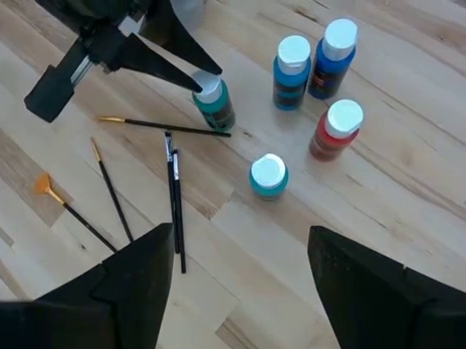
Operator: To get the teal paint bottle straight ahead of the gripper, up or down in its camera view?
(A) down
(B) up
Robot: B
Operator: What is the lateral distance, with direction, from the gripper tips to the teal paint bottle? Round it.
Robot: 0.01 metres to the left
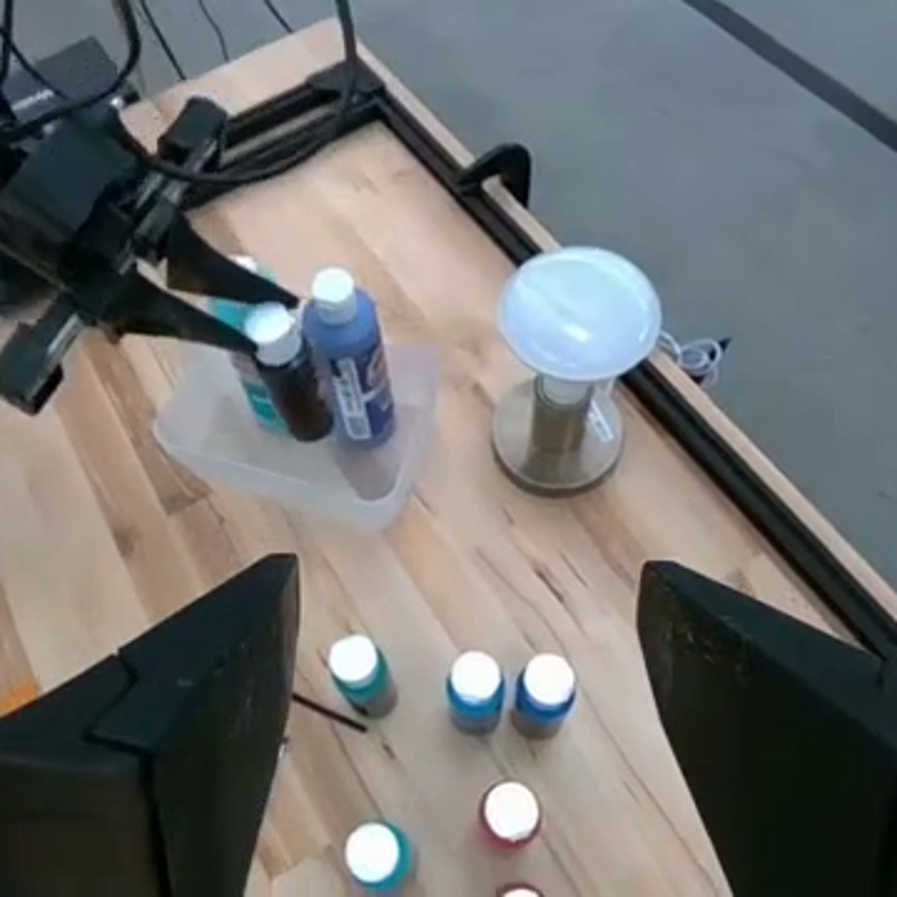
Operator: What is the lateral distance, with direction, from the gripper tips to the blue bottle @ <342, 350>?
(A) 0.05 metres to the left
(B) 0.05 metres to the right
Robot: A
